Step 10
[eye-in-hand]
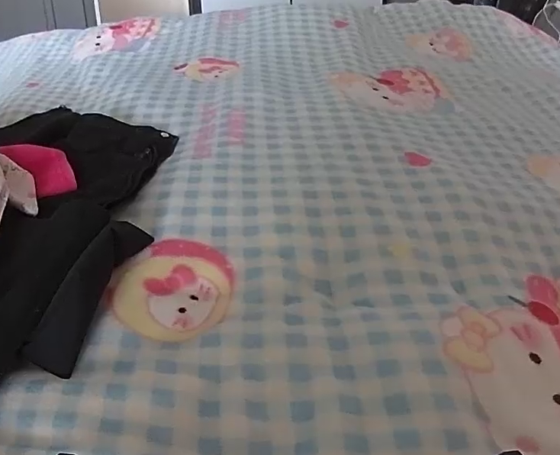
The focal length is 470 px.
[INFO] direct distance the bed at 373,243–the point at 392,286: 0.056 m
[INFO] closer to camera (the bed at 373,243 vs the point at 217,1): the bed at 373,243
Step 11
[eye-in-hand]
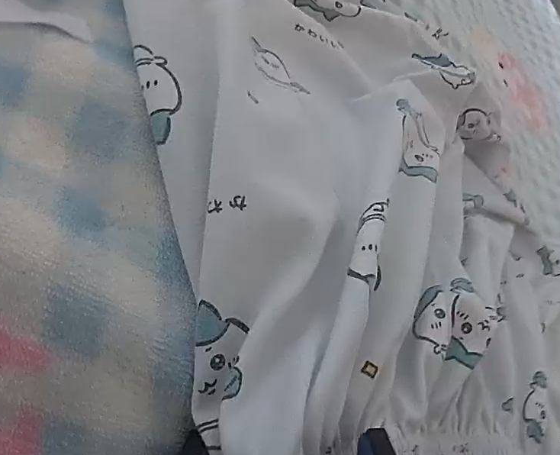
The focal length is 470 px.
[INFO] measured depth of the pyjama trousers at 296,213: 0.135 m
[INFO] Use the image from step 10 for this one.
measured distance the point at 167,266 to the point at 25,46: 1.086 m
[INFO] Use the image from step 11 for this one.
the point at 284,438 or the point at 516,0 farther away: the point at 516,0
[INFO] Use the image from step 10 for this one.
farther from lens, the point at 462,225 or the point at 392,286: the point at 462,225
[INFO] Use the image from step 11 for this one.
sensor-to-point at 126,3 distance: 0.143 m
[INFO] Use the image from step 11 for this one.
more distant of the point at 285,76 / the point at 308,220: the point at 285,76
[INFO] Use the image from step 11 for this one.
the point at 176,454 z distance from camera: 0.101 m
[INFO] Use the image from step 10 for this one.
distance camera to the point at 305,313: 0.360 m
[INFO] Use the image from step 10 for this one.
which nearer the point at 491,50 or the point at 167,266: the point at 167,266
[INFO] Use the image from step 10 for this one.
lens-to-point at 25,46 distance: 1.112 m
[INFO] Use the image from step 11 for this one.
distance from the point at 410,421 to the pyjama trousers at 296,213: 0.081 m
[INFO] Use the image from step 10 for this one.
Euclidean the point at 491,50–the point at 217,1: 1.407 m
